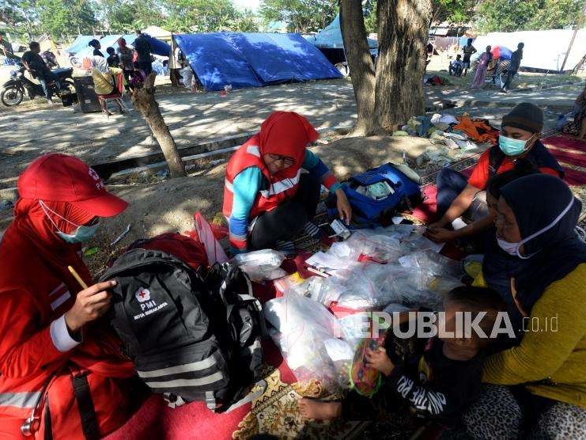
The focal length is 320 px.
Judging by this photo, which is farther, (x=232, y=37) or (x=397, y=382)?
(x=232, y=37)

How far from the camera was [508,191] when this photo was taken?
1413 millimetres

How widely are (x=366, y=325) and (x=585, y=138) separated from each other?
20.8ft

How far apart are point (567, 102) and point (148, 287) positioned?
11655 millimetres

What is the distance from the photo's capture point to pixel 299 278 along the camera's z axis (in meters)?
2.54

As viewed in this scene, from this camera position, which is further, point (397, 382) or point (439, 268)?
point (439, 268)

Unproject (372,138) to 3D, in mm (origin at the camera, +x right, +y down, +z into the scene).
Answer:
(1335, -1382, 5461)

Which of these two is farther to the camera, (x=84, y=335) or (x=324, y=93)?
(x=324, y=93)

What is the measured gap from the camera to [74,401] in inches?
53.8

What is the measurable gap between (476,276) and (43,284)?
8.45ft

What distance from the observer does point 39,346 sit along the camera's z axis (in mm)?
1230

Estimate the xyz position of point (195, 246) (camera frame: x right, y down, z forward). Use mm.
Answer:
(-771, 211, 2544)

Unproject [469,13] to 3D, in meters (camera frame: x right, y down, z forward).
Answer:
(16.31, -19.13, 30.00)

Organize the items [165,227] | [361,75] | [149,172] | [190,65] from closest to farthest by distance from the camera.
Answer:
1. [165,227]
2. [149,172]
3. [361,75]
4. [190,65]

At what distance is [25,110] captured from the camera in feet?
31.5

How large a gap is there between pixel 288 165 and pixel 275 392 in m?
1.50

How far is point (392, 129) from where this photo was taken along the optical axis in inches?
241

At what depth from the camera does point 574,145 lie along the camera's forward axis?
541 cm

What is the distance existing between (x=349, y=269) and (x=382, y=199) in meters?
1.02

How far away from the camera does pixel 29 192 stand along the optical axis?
4.23ft

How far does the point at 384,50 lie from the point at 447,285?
499 cm

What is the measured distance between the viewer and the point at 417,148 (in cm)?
521

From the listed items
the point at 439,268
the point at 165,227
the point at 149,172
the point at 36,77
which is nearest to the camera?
the point at 439,268
